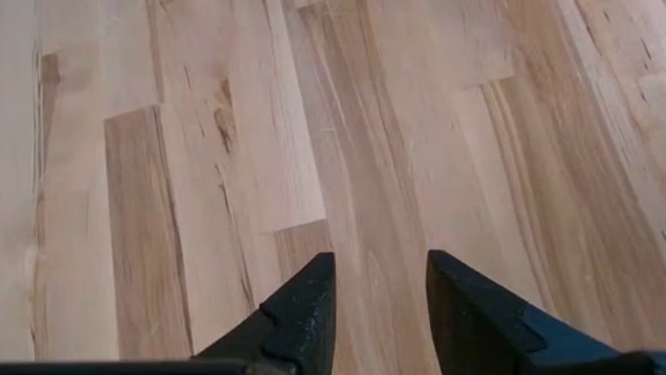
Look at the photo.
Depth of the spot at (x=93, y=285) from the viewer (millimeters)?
260 mm

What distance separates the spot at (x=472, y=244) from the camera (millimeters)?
233 mm

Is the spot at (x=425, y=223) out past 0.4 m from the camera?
no

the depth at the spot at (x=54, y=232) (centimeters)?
27.4 cm

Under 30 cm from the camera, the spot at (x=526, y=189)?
yes

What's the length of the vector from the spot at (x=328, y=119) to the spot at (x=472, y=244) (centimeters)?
11.1 cm

